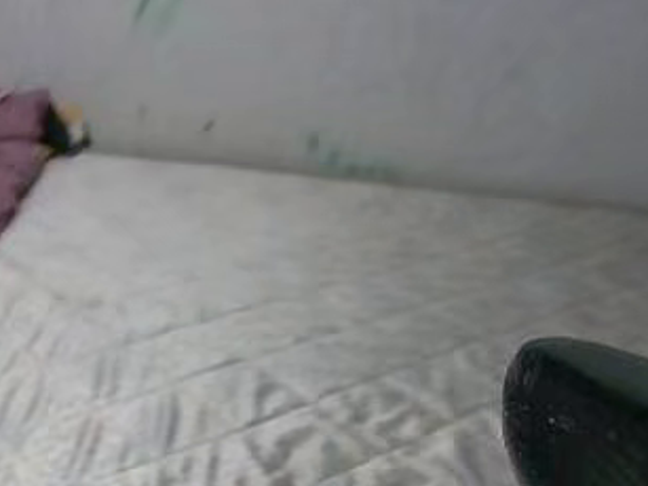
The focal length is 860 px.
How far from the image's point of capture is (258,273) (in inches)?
43.19

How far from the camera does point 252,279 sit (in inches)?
42.31

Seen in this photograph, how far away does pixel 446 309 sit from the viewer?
1070 millimetres

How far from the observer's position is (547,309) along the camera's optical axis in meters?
1.11

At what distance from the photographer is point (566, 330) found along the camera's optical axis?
1064 mm

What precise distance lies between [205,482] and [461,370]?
344mm

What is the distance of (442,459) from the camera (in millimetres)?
788

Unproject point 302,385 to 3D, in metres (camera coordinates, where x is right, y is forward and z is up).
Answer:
(-0.023, 0.866, -0.145)

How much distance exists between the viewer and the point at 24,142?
4.384 ft

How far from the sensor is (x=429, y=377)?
92.0 cm

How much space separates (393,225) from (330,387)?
0.49 metres

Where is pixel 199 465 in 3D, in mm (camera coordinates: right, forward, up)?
(-108, 723, -193)

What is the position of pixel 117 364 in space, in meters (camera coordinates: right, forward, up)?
(-0.212, 0.853, -0.125)

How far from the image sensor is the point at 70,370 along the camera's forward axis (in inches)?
32.60
